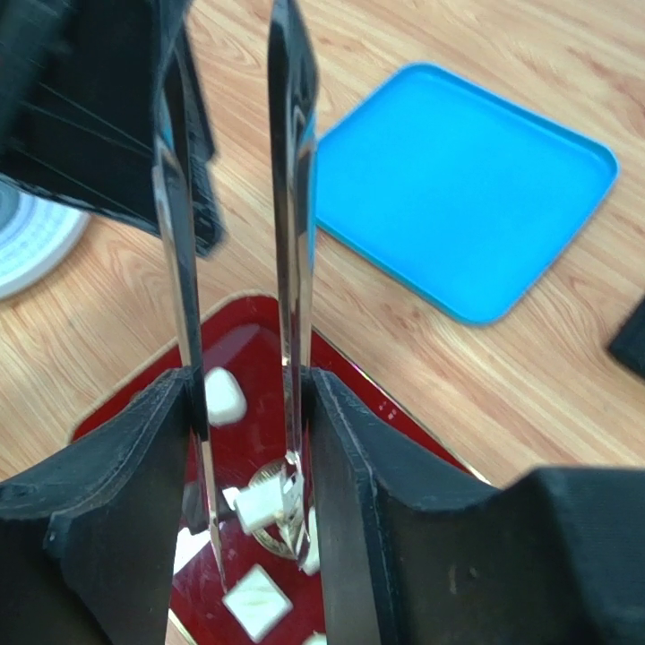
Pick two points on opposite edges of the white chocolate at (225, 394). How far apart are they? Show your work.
Actual span ≈ 3.3 cm
Opposite edges: (223, 368), (228, 424)
Span in pixels = √((228 - 223)² + (424 - 368)²) = 56 px
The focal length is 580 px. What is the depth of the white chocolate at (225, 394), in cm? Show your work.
Depth = focal length × actual span / span in pixels = 580 × 3.3 / 56 = 34.2 cm
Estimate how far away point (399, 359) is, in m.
0.366
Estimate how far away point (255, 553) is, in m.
0.315
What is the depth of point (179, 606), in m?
0.303
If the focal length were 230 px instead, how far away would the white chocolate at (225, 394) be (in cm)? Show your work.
Depth = focal length × actual span / span in pixels = 230 × 3.3 / 56 = 13.6 cm
